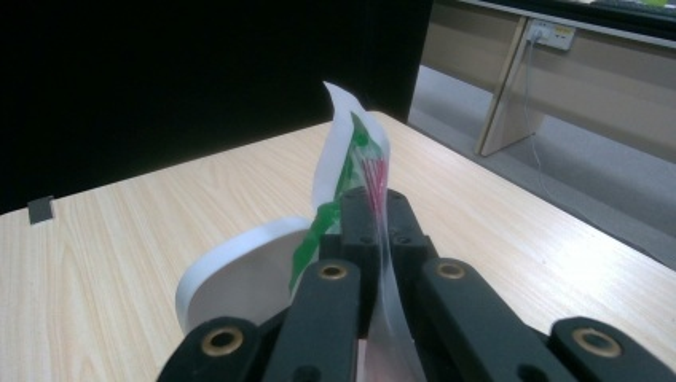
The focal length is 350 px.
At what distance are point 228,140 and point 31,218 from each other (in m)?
0.545

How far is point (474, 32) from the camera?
160.4 cm

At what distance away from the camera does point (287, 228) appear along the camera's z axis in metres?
0.146

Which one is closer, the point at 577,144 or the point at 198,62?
the point at 198,62

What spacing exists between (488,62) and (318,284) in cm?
180.5

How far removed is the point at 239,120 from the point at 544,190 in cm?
144.4

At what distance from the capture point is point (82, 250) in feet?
1.176

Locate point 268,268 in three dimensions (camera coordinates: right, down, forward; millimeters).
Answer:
(-30, 34, 150)

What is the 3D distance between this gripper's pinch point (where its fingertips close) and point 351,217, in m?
0.021

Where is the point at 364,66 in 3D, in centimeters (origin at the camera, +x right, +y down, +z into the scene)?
(9.3, -43.5, 120.5)

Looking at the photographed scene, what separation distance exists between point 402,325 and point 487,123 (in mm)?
1823

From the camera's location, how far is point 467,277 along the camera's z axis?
2.68 inches

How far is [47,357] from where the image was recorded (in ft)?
0.894

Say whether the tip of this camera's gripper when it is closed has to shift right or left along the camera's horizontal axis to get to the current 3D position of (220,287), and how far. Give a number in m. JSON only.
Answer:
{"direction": "left", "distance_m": 0.055}

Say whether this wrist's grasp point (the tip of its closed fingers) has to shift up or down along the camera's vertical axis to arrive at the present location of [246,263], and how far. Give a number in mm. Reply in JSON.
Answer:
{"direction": "down", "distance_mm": 23}

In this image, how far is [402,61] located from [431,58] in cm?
64.3

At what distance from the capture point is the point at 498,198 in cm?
48.0

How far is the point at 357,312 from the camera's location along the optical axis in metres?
0.060

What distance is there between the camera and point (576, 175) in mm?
1741

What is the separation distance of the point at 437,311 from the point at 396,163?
1.570ft

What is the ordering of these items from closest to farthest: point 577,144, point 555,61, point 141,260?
point 141,260 → point 555,61 → point 577,144

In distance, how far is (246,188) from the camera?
45.5 centimetres

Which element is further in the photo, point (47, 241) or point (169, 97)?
point (169, 97)

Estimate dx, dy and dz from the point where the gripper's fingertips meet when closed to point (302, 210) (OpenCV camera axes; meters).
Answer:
(-0.053, 0.018, 0.315)

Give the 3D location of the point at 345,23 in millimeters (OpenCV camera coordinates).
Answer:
(23, -507, 1043)

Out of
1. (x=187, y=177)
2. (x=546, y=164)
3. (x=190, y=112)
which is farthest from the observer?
(x=546, y=164)

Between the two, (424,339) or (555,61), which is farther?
(555,61)
